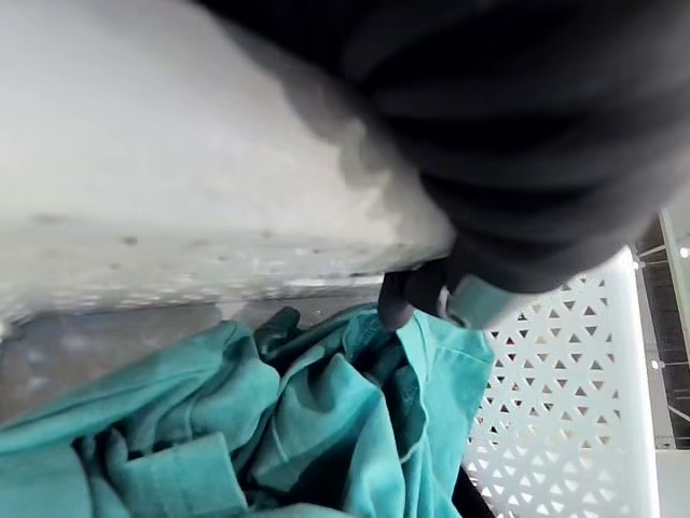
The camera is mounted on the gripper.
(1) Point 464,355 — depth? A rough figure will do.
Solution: about 0.20 m
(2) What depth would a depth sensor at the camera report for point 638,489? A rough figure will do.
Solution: about 0.17 m
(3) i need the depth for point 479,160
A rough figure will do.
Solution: about 0.05 m
